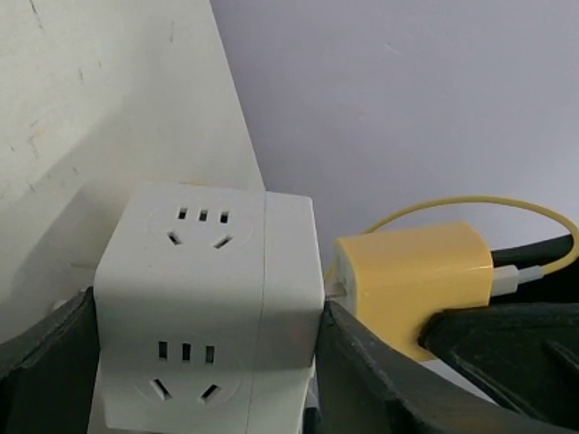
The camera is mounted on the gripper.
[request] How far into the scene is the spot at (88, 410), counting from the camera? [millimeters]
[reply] 126 millimeters.
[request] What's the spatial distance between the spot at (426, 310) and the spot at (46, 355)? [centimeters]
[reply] 11.2 centimeters.
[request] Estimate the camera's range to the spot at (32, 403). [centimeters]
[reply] 9.1 centimeters.
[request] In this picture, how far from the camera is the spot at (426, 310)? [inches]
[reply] 6.6 inches.
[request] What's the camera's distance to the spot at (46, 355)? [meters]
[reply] 0.098 meters.
